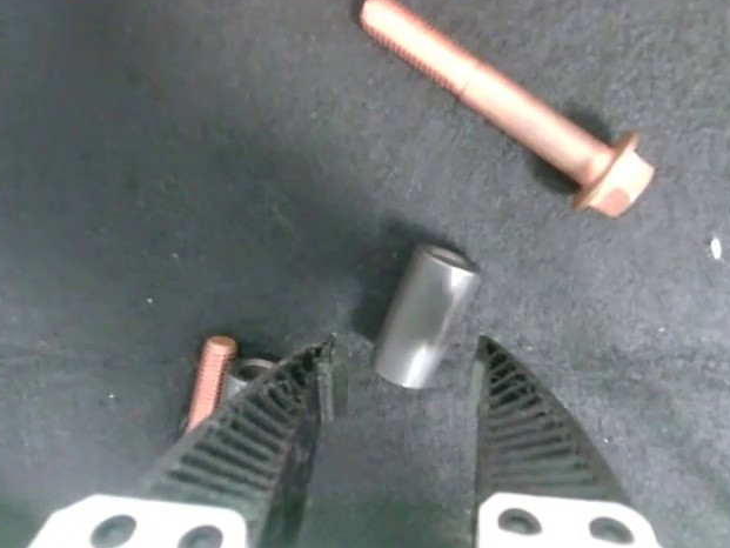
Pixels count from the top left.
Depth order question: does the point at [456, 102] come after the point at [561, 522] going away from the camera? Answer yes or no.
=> yes
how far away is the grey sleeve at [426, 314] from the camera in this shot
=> 13.4 cm
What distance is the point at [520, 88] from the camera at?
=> 11.8 cm
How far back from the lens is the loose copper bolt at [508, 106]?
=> 11.6 cm
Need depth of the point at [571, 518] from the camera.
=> 7.5 cm
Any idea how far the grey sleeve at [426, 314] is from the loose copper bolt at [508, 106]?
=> 5.3 cm
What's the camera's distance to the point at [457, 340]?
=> 14.1 cm
